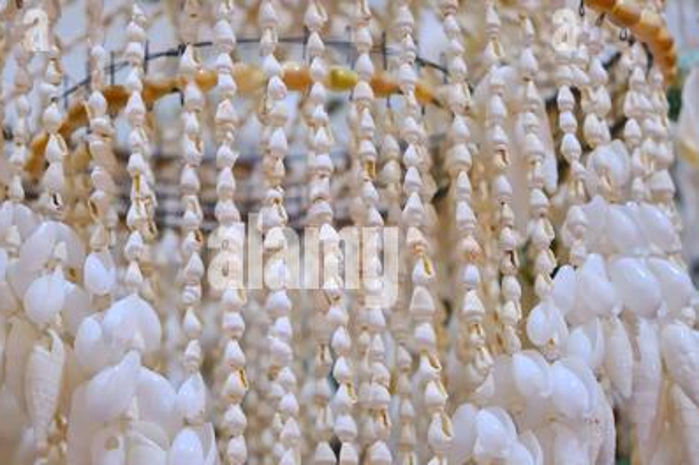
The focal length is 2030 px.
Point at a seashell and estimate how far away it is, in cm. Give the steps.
Pixel: (647, 388)
Edges: (645, 458), (647, 321)
Size in pixels = √((647 - 645)² + (458 - 321)²) = 137 px
Real size ≈ 4.2 cm
Distance from the camera = focal length · real size / size in pixels = 2030 · 4.2 / 137 = 62.2 cm
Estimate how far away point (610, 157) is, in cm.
63.2
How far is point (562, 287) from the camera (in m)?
0.612
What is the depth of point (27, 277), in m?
0.604
